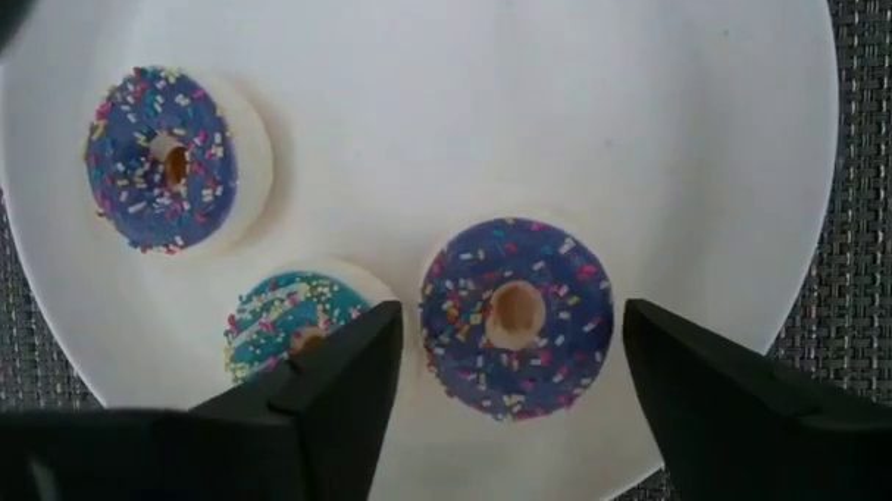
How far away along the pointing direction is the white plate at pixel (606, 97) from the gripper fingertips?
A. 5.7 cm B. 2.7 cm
B

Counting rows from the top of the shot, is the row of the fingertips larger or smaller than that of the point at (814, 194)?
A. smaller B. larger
B

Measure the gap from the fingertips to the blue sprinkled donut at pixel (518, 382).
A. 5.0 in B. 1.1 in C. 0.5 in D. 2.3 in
C

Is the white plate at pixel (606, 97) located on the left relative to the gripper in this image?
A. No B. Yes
A

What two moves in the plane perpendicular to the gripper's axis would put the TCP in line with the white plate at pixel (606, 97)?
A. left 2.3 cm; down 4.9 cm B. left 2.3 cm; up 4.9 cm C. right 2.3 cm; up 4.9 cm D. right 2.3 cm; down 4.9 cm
C

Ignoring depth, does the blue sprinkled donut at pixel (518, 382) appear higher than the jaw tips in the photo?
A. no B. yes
A

